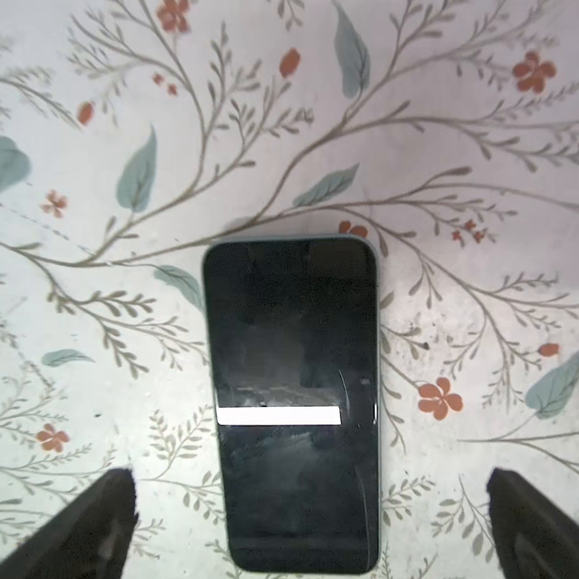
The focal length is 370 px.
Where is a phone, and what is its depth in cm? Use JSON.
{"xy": [293, 311], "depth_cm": 14.9}
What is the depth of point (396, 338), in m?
0.159
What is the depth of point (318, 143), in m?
0.148
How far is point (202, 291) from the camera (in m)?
0.160
